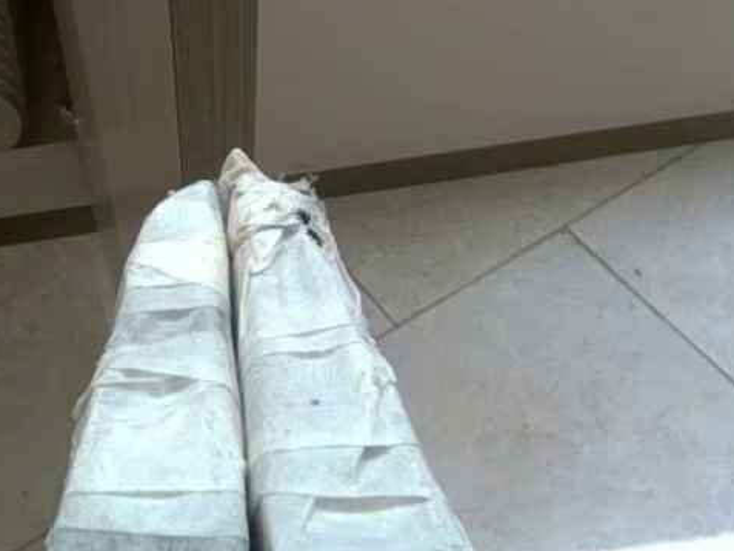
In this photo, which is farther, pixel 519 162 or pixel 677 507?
pixel 519 162

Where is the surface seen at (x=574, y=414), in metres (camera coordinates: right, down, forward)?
(0.156, 0.110, 0.839)

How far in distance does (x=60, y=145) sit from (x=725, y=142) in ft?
2.028

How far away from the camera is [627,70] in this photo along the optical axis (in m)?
0.886

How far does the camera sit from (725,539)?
793 millimetres

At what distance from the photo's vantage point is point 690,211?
3.173 feet

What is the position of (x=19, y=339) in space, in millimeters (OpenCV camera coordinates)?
(-296, 55, 811)

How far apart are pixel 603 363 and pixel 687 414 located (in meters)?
0.070

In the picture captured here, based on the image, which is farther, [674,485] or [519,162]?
[519,162]

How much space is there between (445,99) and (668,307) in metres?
0.257

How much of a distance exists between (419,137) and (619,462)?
308mm

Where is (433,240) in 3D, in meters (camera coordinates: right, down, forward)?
(0.053, -0.031, 0.923)

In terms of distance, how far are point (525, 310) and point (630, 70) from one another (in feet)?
0.709

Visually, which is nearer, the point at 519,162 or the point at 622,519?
the point at 622,519

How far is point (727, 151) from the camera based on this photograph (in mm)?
1010

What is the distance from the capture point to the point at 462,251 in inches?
36.19

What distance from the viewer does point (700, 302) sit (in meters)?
0.910

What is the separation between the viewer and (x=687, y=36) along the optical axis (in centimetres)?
86.7

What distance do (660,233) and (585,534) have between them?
0.299 metres

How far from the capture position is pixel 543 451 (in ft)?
2.681

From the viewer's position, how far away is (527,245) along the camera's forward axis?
3.049 ft
